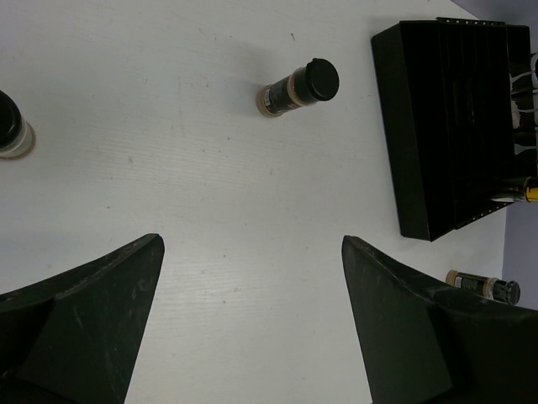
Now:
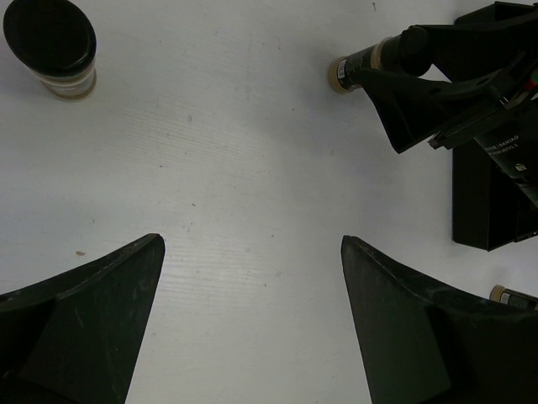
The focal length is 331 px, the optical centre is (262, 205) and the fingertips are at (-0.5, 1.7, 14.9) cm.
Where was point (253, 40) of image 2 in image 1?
[182, 82]
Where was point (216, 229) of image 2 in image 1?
[169, 257]
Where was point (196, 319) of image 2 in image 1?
[160, 343]
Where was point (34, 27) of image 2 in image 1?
out of view
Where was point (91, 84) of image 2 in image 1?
[30, 143]
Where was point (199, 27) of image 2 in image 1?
[128, 77]
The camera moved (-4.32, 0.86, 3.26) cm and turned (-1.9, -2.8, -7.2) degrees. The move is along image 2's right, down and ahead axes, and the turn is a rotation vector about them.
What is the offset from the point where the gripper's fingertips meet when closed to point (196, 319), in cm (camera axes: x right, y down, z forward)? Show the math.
Same point in image 1: (160, 343)
Lens distortion: small
With the camera's turn undone = (160, 343) rotated by (1.9, 2.8, 7.2) degrees = (163, 316)
Shift in x = 163 - 196 = -33 px
Pixels from centre = 163 - 262 = -99 px
Depth = (focal length * move right - pixels from centre * move ahead) / shift = (331 * (-4.32) - (-99) * 3.26) / (-33) = (-1429.92 - (-322.74)) / (-33) = -1107.18 / (-33) = 33.6 cm
Right of the camera = (x - centre x) * depth / focal length = (196 - 262) * 33.6 / 331 = -6.7 cm
Down from the camera = (y - centre y) * depth / focal length = (319 - 205) * 33.6 / 331 = 11.6 cm
From the fingertips = (right, down, depth) - fingertips = (-6.7, 11.6, 33.6) - (-0.5, 1.7, 14.9) = (-6.2, 9.9, 18.7) cm
Between the fingers? no
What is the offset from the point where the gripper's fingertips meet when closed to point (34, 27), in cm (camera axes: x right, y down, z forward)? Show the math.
Same point in image 1: out of view, so can't triangulate
Depth by eye ≈ 16.2 cm
Right of the camera ≈ -11.3 cm
Down from the camera ≈ -8.8 cm
From the fingertips = (right, down, depth) - fingertips = (-11.3, -8.8, 16.2) - (-0.5, 1.7, 14.9) = (-10.8, -10.5, 1.3) cm
Between the fingers? no
